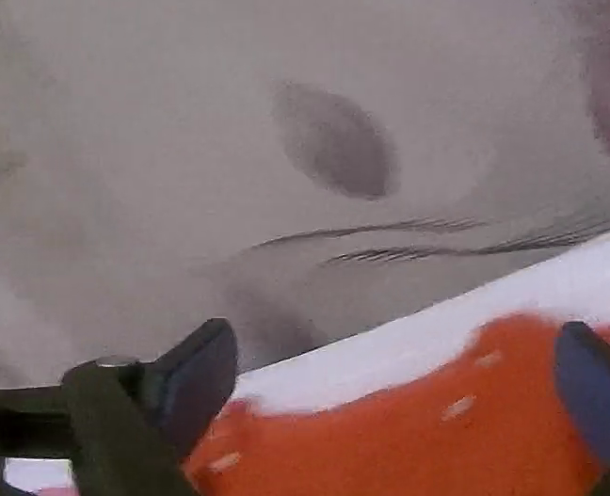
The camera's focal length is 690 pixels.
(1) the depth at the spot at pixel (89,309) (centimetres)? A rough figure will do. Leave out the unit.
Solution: 51
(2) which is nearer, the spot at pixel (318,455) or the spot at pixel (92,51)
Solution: spot at pixel (318,455)
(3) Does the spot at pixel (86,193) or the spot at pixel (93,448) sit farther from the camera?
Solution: spot at pixel (86,193)
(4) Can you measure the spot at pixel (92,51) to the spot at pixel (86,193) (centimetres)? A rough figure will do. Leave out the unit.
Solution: 10
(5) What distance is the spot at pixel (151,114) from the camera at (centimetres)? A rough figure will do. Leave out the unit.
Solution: 38
